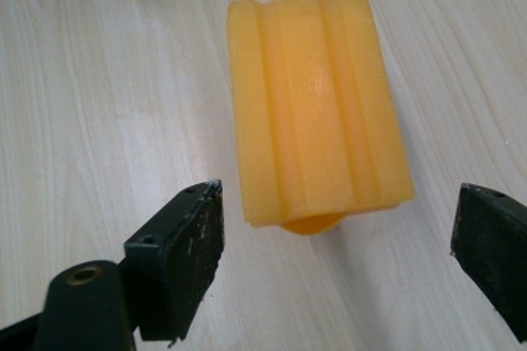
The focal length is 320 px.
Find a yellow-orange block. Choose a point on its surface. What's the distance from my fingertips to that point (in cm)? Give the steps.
Where the fingertips would meet: pixel (332, 193), depth ≈ 11.2 cm
Yellow-orange block: pixel (324, 165), depth ≈ 13.3 cm
Forward = object depth - fingertip depth = 13.3 - 11.2 = 2.1 cm
Right of the fingertips ≈ -0.2 cm
Down from the fingertips ≈ -1.0 cm
Distance = √(forward² + right² + down²) = √(2.1² + (-0.2)² + (-1.0)²) = 2.3 cm
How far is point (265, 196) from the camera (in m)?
0.13
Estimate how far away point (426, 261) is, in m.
0.21
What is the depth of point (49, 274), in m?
0.20
